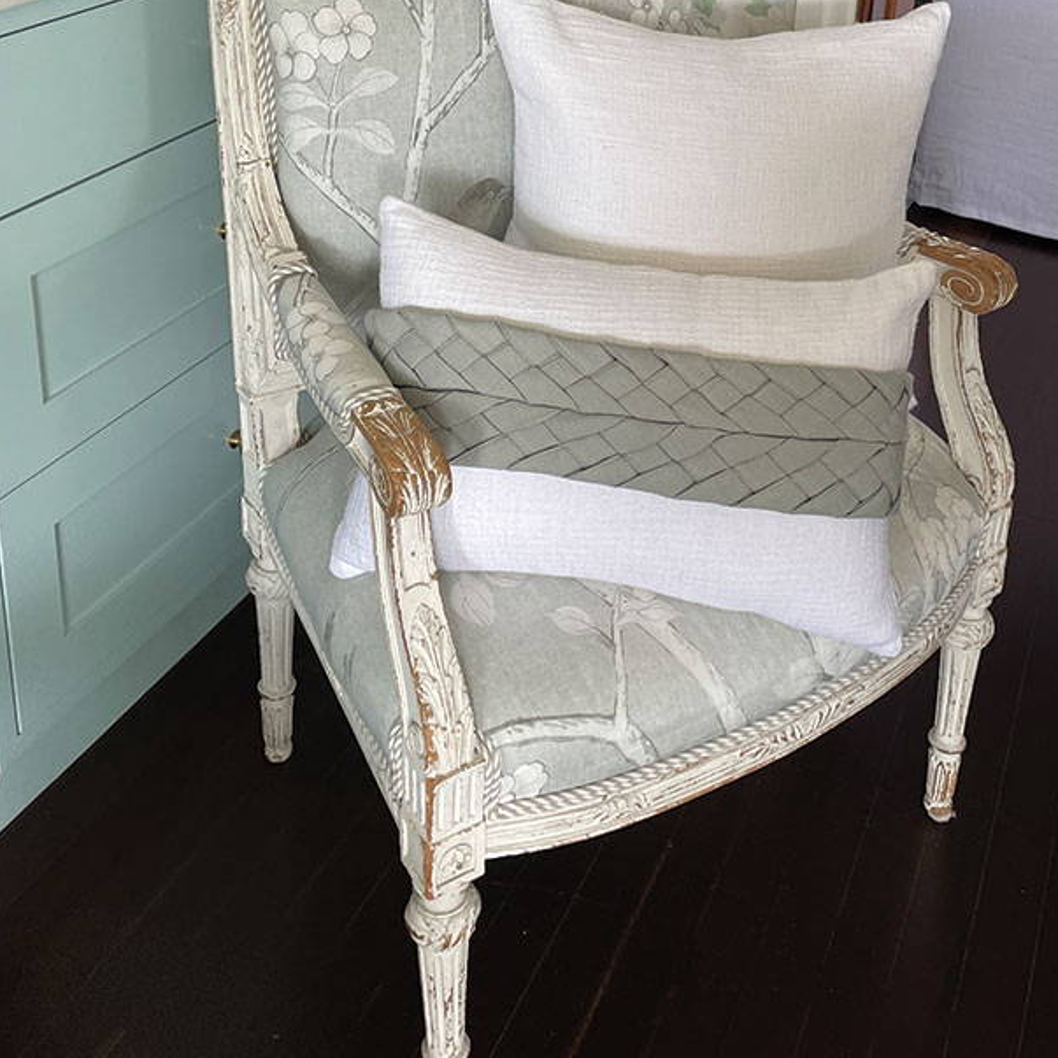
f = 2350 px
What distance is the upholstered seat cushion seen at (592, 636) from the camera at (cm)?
216.8 centimetres
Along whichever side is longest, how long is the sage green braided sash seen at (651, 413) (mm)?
477 millimetres
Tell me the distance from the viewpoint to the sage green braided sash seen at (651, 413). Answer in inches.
83.8 inches
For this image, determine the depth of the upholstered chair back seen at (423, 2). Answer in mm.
2412 millimetres
